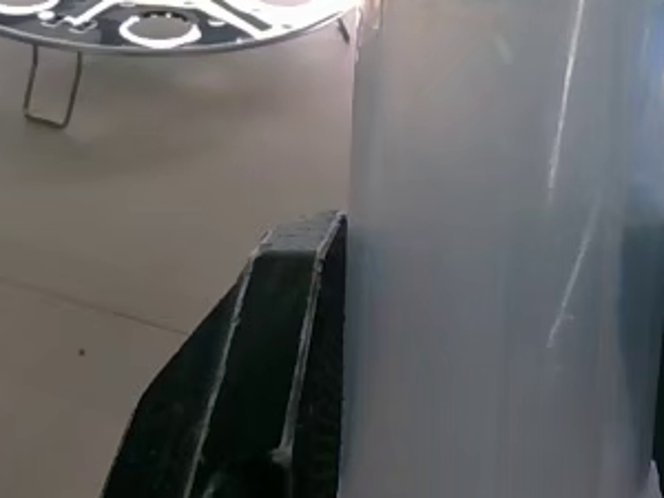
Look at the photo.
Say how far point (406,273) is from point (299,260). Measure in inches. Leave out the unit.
0.4
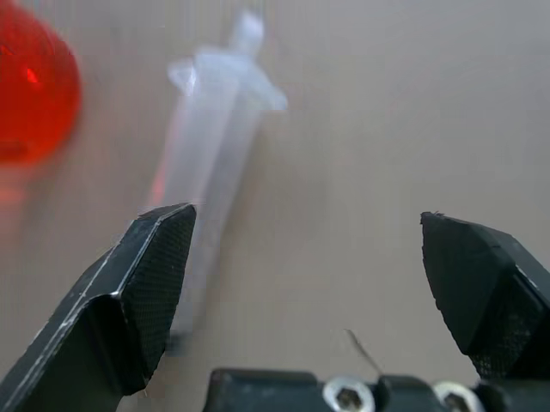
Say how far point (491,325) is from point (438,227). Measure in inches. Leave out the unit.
1.1
